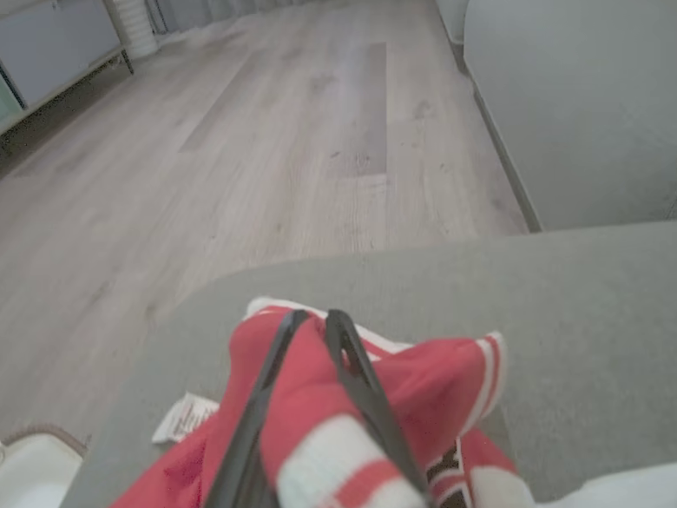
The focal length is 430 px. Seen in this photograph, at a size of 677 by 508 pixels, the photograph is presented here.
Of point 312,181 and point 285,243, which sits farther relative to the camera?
point 312,181

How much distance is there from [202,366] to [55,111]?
8.177 ft

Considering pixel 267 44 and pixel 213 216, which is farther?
pixel 267 44

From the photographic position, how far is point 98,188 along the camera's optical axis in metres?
1.38

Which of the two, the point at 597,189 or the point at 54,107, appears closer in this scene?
the point at 597,189

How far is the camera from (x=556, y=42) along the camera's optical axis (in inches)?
27.74

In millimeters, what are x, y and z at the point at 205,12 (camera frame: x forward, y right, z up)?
(3173, -975, 1765)

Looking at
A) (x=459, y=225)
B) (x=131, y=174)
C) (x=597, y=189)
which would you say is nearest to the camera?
(x=597, y=189)

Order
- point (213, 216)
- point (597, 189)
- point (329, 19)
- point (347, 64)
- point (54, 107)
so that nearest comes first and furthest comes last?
point (597, 189) < point (213, 216) < point (347, 64) < point (54, 107) < point (329, 19)

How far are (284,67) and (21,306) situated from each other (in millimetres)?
1544

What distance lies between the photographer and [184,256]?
100.9 centimetres

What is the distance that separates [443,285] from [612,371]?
103 millimetres

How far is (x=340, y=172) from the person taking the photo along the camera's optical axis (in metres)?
1.19

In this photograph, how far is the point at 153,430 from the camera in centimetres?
23.1

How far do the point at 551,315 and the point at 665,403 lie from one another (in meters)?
0.07

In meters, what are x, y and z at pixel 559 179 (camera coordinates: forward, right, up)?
(0.610, 0.305, 0.102)

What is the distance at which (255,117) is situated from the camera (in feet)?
5.24

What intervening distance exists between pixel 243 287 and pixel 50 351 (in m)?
0.75

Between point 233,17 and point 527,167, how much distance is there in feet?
10.14

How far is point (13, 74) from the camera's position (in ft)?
5.37

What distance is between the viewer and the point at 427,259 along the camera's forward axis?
0.30m

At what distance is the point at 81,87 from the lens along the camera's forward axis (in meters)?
2.47

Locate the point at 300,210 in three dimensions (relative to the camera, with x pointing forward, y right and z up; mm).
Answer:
(1080, -95, 108)
